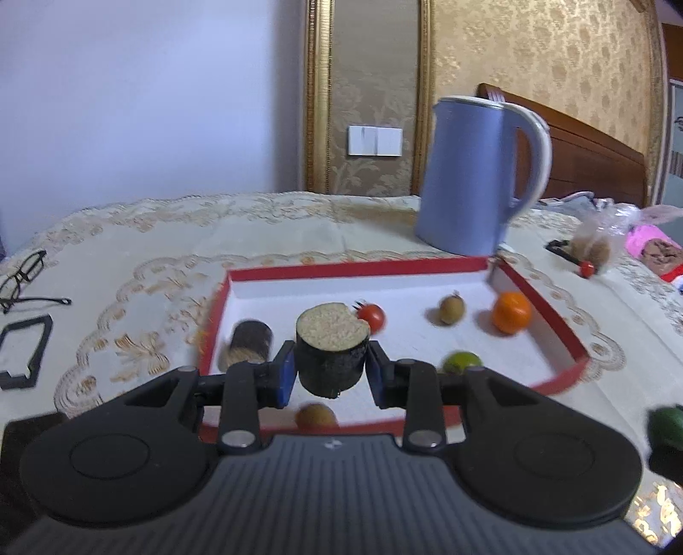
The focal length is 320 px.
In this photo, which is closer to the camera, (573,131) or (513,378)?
(513,378)

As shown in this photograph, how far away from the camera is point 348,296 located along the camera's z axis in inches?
13.46

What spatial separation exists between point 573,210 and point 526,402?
1.374 meters

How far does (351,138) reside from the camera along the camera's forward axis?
2.909 feet

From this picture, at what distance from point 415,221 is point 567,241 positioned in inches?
12.92

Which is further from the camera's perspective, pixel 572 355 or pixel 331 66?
pixel 331 66

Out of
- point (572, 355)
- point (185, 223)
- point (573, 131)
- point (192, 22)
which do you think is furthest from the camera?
point (573, 131)

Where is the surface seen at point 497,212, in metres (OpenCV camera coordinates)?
(0.245, -0.085, 0.419)

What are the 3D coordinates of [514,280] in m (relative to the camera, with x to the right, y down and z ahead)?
(0.215, 0.012, 0.329)

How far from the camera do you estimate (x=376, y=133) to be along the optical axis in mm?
898

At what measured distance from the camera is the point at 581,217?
99.7cm

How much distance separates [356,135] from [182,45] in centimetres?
61.8

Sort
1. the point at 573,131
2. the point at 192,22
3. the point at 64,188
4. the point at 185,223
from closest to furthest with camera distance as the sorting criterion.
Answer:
the point at 185,223 → the point at 192,22 → the point at 64,188 → the point at 573,131

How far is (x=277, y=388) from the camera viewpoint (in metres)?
0.095

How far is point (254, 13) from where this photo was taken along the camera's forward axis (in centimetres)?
70.7

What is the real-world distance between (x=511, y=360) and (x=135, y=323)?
1.233 ft

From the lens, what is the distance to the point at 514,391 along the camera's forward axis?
7.6cm

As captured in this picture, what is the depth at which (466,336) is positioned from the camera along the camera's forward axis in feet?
0.945

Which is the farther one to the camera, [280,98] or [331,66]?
[280,98]

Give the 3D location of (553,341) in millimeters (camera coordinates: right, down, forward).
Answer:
(220, 71, 254)

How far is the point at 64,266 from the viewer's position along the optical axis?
0.386m

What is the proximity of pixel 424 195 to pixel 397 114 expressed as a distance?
55.5 cm
